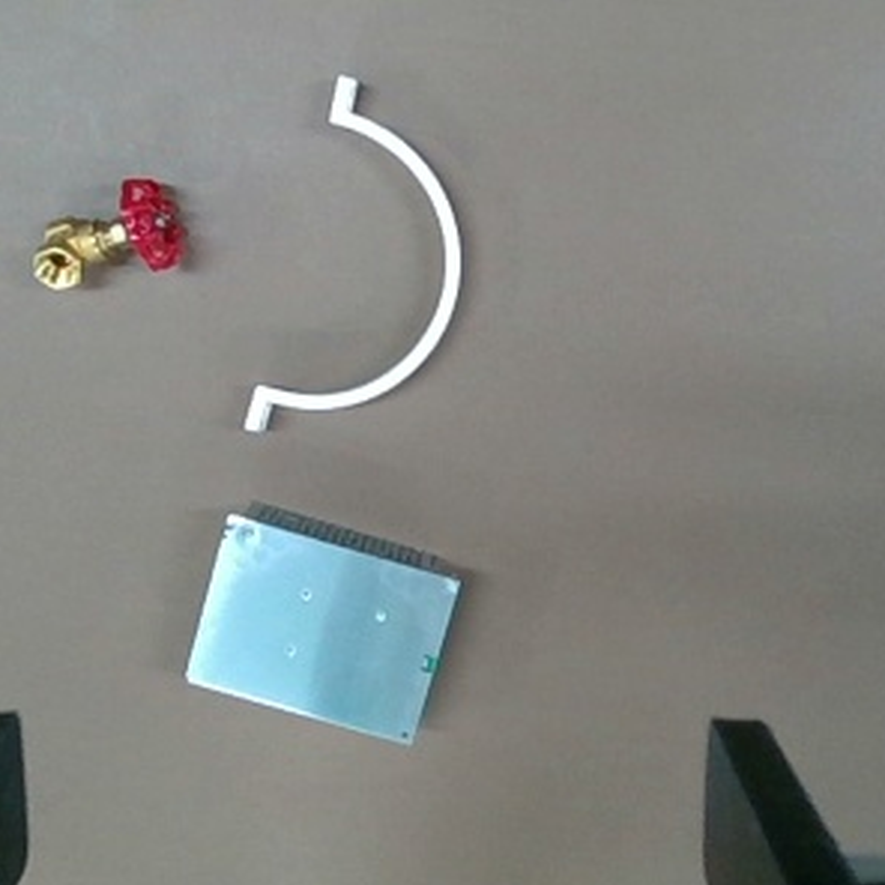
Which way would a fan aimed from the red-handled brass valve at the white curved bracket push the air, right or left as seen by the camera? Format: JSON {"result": "right"}
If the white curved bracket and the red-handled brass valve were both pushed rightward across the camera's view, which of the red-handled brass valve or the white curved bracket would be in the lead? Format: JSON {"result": "the white curved bracket"}
